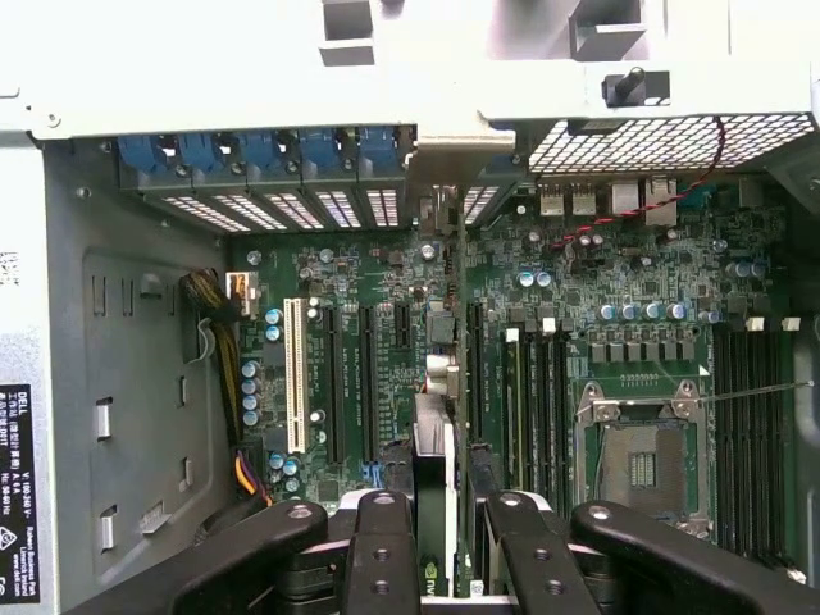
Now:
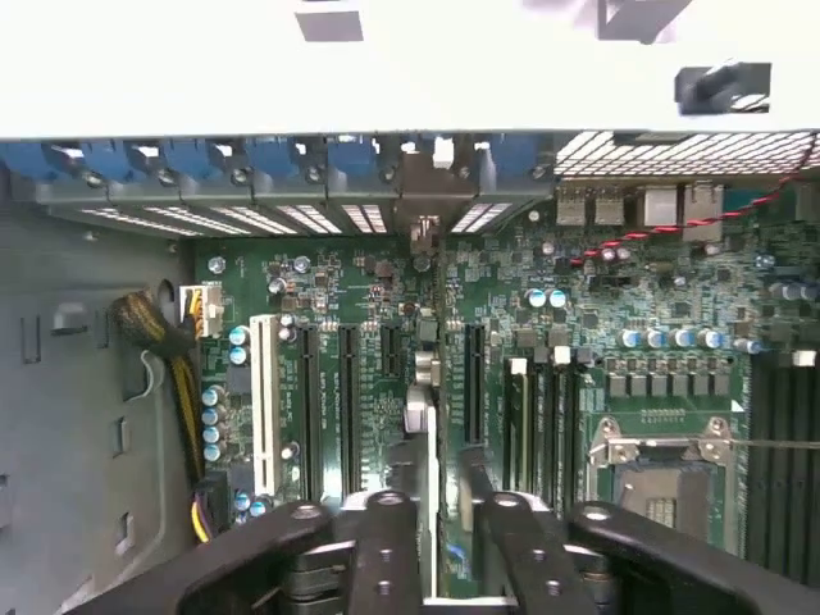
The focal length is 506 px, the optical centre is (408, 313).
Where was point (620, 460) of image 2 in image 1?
[604, 418]
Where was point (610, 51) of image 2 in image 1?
[557, 66]
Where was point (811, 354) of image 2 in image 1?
[761, 320]
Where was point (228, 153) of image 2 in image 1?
[283, 150]
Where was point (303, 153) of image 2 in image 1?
[339, 148]
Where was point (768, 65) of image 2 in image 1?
[666, 73]
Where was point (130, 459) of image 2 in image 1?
[188, 412]
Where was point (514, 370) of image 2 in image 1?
[508, 339]
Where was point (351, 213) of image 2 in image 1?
[373, 202]
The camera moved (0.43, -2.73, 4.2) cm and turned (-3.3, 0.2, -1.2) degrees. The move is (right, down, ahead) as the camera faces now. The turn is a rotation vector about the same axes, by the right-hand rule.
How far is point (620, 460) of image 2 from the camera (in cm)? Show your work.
Match in image 1: (604, 418)
Lens distortion: small
With the camera's turn undone = (604, 418) rotated by (3.3, -0.2, 1.2) degrees = (598, 392)
Disparity in y = 392 - 460 = -68 px
Pixels from centre = 392 - 313 = 79 px
Depth = (focal length × move down - pixels from centre × move ahead) / disparity = (506 × (-2.73) - 79 × 4.2) / (-68) = (-1381.38 - 331.8) / (-68) = -1713.18 / (-68) = 25.2 cm
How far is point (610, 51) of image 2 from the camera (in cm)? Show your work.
Match in image 1: (557, 66)
Lens distortion: small
With the camera's turn undone = (557, 66) rotated by (3.3, -0.2, 1.2) degrees = (565, 32)
Disparity in x = 565 - 610 = -45 px
Pixels from centre = 565 - 408 = 157 px
Depth = (focal length × move right - pixels from centre × move ahead) / disparity = (506 × 0.43 - 157 × 4.2) / (-45) = (217.58 - 659.4) / (-45) = -441.82 / (-45) = 9.8 cm
